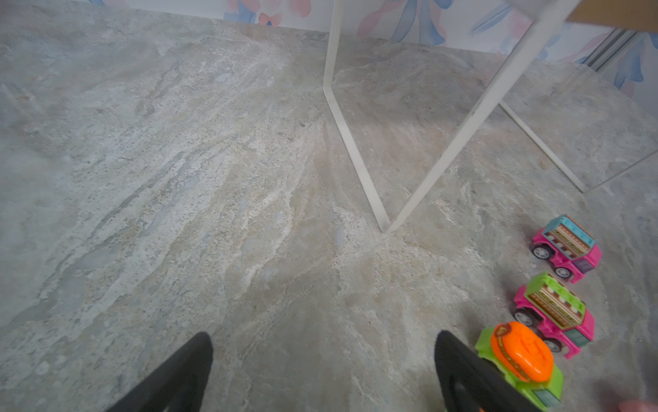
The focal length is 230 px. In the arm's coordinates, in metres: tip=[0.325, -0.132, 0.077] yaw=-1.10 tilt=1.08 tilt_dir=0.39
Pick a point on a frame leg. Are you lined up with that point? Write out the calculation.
Frame leg: at (556, 20)
Going straight down, the gripper lands at: (306, 358)
Gap right in the image ~ 0.067 m
Gap up in the image ~ 0.081 m
Image right, in the arm's axes = (cos(yaw), sin(yaw)) = (cos(-1.10), sin(-1.10)) = (0.454, -0.891)
Image up, in the arm's axes = (-sin(yaw), cos(yaw)) = (0.891, 0.454)
Move = gap right * image right + gap up * image up = 0.067 * (0.454, -0.891) + 0.081 * (0.891, 0.454) = (0.103, -0.023) m
New position = tip + move = (0.325, -0.132) + (0.103, -0.023) = (0.428, -0.155) m
Distance to move = sqrt(0.103**2 + (-0.023)**2) = 0.106 m
Lined up (within 0.02 m)? 0.106 >= 0.02, so no
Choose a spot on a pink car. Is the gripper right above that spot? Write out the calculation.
Pink car: at (565, 245)
Going straight down, the gripper lands at: (306, 358)
Gap right in the image ~ 0.227 m
Gap up in the image ~ 0.080 m
Image right, in the arm's axes = (cos(yaw), sin(yaw)) = (cos(-1.10), sin(-1.10)) = (0.454, -0.891)
Image up, in the arm's axes = (-sin(yaw), cos(yaw)) = (0.891, 0.454)
Move = gap right * image right + gap up * image up = 0.227 * (0.454, -0.891) + 0.080 * (0.891, 0.454) = (0.174, -0.166) m
New position = tip + move = (0.325, -0.132) + (0.174, -0.166) = (0.499, -0.298) m
Distance to move = sqrt(0.174**2 + (-0.166)**2) = 0.240 m
Lined up (within 0.02 m)? 0.240 >= 0.02, so no
